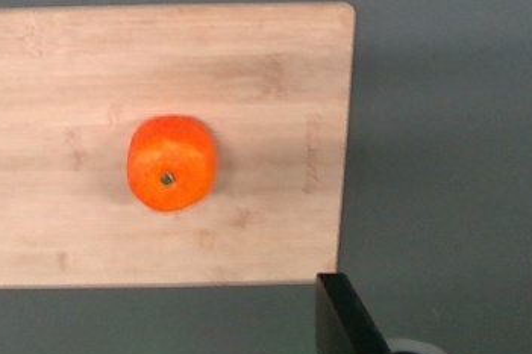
Operator: The wooden cutting board at pixel <37, 96> never gets reached by a sideways scan starting at the image centre if the scan goes which way, right or left?
Robot: right
Operator: Dragging the wooden cutting board at pixel <37, 96> to the left in the image: toward the centre or away from the centre?
Robot: away from the centre
Operator: If this photo were cut into a left photo and a right photo, which one, right or left, would the orange at pixel <172, 159> mostly fit into?
Robot: left
